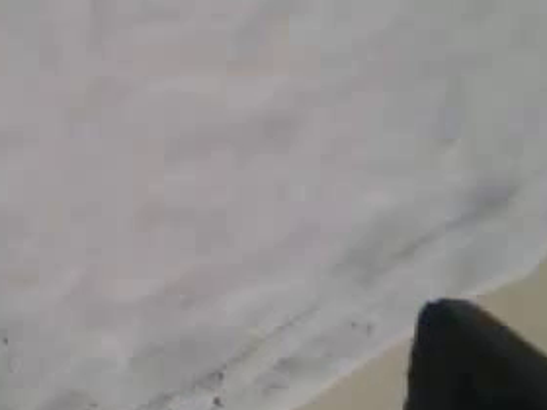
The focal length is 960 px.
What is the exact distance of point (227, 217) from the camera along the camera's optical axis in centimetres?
23.4

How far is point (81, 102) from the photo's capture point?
0.211m

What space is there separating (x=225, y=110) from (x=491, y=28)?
75 mm

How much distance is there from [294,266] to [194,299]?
0.027 meters

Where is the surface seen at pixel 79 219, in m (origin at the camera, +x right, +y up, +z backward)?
(-0.044, -0.004, -0.217)

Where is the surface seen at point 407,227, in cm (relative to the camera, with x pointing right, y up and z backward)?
(3.4, -0.5, -25.6)

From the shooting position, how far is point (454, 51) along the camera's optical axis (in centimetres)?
25.0

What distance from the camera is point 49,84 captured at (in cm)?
20.7

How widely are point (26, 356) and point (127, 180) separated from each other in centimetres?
4.6

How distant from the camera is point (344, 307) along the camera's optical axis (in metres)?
0.254

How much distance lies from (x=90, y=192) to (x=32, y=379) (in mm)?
45

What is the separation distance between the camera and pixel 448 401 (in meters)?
0.114

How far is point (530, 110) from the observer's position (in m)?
0.264

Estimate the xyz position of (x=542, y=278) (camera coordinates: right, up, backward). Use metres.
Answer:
(0.071, -0.019, -0.278)

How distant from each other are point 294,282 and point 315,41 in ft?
0.196

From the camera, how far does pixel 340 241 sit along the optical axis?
9.80 inches

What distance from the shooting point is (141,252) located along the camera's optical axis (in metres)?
0.226
